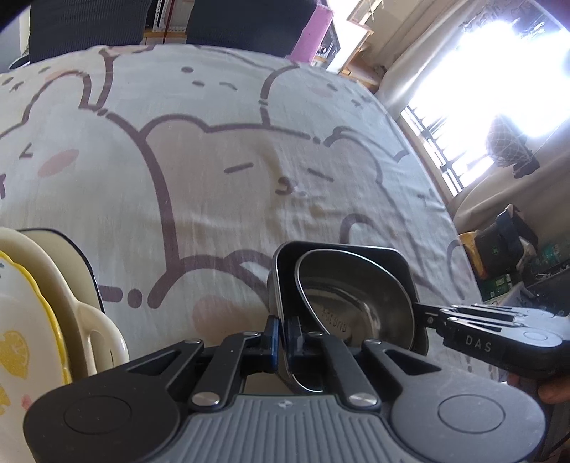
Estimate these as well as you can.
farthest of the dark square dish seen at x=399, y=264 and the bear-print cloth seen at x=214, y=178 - the bear-print cloth
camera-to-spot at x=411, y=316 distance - 195 mm
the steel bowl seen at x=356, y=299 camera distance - 212 mm
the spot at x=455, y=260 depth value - 370 mm
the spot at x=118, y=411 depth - 48 mm
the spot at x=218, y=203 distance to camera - 240 mm
